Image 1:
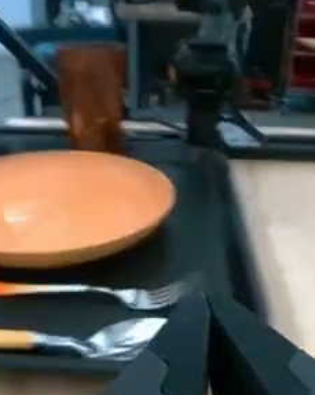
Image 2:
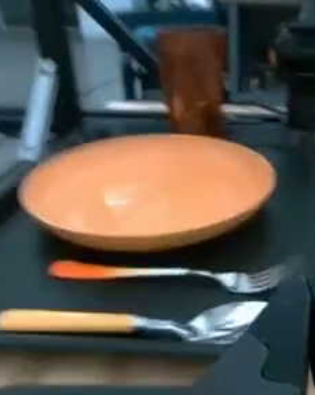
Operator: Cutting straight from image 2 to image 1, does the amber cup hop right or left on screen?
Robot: Left.
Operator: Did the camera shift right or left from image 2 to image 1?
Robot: Right.
